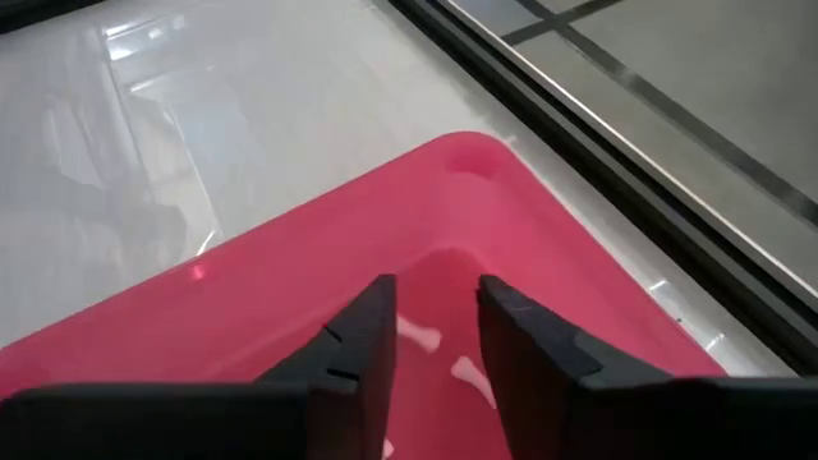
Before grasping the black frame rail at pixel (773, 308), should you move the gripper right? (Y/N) Y
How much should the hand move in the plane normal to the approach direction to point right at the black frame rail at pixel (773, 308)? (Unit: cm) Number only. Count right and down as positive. (13.9, 3.4)
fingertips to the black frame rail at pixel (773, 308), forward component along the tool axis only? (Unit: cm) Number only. 5.0
